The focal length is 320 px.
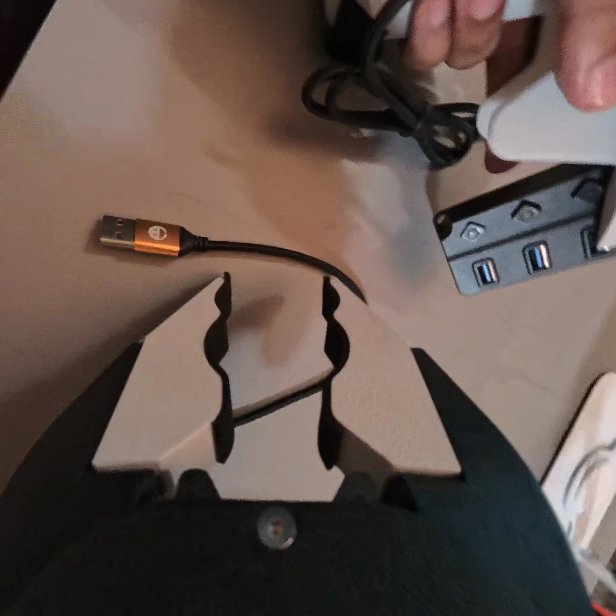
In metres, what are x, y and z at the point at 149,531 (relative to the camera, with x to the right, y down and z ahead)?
(-0.025, 0.034, 0.047)

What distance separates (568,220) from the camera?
0.157m

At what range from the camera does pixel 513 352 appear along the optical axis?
277 millimetres

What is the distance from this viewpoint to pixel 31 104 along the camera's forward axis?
0.347 ft

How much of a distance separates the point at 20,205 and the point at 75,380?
0.074 meters

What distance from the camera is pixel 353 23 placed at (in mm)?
134

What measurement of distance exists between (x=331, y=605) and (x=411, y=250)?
0.617 ft

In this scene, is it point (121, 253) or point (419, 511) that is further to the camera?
point (121, 253)

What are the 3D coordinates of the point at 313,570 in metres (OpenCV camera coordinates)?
(0.000, 0.037, 0.046)

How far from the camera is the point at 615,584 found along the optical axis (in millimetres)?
339

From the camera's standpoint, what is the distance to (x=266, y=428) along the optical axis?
0.182 m

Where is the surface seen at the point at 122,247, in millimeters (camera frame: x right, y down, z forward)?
(-80, -26, 129)

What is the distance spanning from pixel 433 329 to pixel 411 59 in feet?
0.507

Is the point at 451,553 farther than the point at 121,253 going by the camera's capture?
No

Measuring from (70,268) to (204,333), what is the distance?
0.075 metres

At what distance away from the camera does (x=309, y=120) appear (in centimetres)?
15.7

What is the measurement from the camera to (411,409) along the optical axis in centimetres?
7.7

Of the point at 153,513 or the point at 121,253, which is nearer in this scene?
the point at 153,513

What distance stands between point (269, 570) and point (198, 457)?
29 millimetres

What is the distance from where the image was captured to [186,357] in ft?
0.277

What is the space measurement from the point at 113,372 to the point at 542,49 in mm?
202
